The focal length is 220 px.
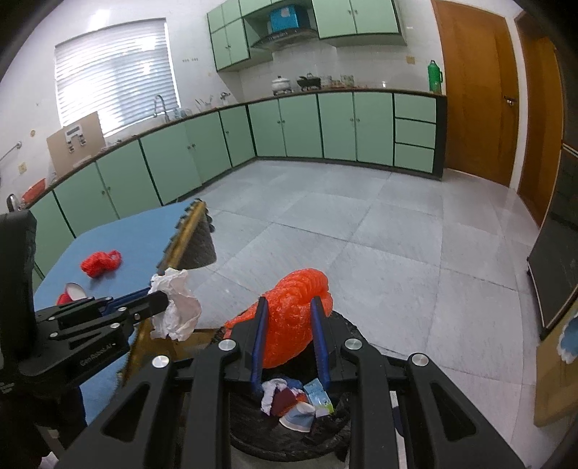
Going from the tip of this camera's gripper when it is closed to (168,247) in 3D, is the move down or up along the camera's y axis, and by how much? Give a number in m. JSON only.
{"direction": "up", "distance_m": 0.034}

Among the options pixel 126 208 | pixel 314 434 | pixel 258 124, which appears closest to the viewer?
pixel 314 434

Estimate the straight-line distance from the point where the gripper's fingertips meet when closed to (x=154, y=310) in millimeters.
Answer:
109

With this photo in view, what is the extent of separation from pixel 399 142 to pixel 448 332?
158.3cm

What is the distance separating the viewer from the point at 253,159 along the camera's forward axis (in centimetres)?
263.0

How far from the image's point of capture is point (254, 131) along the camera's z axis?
237.1 centimetres

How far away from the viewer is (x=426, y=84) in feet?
4.739

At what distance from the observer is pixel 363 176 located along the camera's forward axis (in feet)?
5.748

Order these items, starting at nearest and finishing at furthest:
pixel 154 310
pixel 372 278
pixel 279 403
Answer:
pixel 154 310 → pixel 279 403 → pixel 372 278

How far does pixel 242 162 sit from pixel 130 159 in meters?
1.341

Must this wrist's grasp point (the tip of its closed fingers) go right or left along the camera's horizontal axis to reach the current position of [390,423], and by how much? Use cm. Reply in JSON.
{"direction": "right", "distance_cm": 2.5}

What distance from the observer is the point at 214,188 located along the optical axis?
203.9 centimetres

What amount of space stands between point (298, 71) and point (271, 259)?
2.401 meters

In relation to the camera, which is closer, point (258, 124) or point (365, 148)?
point (365, 148)

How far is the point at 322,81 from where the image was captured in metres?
1.718

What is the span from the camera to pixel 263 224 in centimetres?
134.1

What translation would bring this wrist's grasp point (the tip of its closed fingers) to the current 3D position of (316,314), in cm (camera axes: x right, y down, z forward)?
(1.2, -0.4, -2.7)

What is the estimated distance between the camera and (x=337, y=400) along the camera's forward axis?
436 millimetres

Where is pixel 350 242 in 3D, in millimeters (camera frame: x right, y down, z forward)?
(305, -14, 1085)

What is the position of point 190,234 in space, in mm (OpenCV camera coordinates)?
(-196, -22, 406)

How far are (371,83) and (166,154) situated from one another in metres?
2.152

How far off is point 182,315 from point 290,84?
9.006 ft

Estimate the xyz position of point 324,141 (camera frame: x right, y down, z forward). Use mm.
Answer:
(338, -1022, 1986)

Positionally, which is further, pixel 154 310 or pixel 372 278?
pixel 372 278

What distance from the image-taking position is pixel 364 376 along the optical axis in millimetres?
59

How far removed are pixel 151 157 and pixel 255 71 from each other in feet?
6.428

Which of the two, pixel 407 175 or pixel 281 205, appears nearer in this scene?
pixel 281 205
